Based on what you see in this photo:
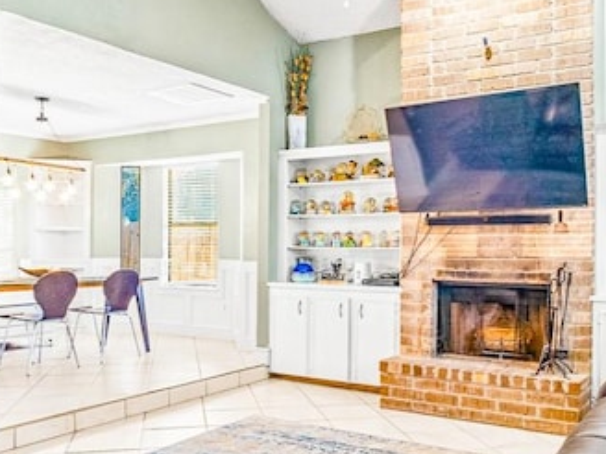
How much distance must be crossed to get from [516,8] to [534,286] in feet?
6.72

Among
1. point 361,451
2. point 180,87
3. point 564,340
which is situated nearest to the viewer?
point 361,451

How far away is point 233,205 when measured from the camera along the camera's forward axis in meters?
7.56

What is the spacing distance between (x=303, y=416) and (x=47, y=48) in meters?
3.18

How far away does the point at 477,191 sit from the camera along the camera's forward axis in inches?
188

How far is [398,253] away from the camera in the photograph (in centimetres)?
572

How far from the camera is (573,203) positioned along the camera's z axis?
4.41 meters

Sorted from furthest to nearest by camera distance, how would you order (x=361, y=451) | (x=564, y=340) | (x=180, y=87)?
1. (x=180, y=87)
2. (x=564, y=340)
3. (x=361, y=451)

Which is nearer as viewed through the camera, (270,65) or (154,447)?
(154,447)

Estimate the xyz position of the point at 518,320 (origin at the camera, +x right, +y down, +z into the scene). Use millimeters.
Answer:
(1627, 704, 4864)

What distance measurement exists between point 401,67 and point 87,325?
5125 mm

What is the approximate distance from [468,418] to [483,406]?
0.44 feet

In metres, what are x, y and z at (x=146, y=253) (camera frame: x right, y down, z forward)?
(-1.96, 0.34, 8.33)

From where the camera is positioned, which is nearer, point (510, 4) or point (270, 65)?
point (510, 4)

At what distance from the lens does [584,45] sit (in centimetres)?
450

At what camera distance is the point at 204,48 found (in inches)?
208

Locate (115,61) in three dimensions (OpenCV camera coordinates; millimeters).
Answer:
(-1389, -1230, 4935)

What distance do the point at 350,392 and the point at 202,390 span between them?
47.5 inches

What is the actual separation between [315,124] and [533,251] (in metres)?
2.49

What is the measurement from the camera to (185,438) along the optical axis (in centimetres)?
411

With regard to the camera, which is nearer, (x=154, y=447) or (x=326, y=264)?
(x=154, y=447)

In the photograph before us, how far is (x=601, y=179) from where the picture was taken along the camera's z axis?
4.60 m

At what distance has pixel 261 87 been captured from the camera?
591 cm
